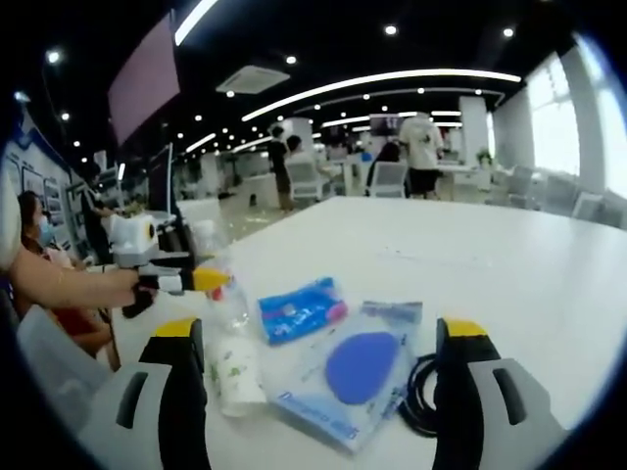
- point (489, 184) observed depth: 82.9 in
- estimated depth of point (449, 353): 2.6 in
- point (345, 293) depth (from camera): 14.1 in
